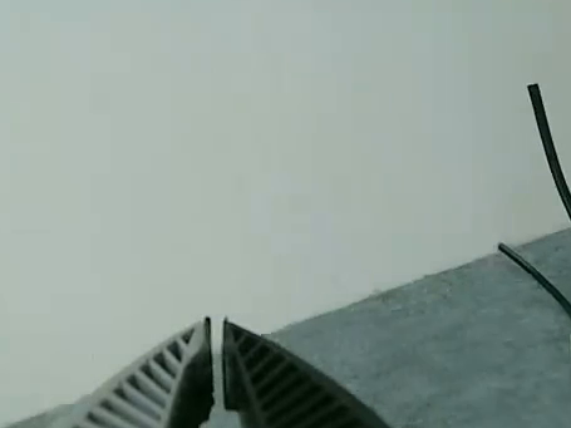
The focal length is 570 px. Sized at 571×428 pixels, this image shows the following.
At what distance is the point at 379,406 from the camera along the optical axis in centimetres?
36.8

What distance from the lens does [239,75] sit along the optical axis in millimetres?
447

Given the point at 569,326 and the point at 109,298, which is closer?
the point at 569,326

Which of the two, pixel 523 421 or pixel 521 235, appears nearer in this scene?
pixel 523 421

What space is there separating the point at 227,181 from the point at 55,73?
0.506ft

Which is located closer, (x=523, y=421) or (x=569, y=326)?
(x=523, y=421)

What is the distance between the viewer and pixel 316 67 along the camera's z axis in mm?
452

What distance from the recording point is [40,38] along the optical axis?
0.424 meters

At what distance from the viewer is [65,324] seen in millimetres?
481

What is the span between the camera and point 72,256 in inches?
18.41

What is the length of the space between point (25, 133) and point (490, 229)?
395 mm

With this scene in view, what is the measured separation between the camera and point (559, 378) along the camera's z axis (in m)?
0.340

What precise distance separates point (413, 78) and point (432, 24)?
42 mm

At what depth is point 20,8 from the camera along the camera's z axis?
1.367 feet

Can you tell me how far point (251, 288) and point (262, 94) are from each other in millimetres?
165

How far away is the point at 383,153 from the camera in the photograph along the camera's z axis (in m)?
0.477

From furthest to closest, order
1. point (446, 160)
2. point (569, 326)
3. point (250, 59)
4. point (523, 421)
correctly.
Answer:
point (446, 160)
point (250, 59)
point (569, 326)
point (523, 421)

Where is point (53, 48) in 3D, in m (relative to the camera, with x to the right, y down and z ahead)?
(-0.174, -0.124, 0.426)

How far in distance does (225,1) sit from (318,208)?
0.588 ft

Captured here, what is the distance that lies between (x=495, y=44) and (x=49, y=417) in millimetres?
490

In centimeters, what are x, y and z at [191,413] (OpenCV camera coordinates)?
(-1.7, 3.7, 10.2)

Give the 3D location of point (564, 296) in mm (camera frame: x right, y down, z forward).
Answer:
(201, 60, 414)

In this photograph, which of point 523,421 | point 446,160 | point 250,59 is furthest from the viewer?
point 446,160
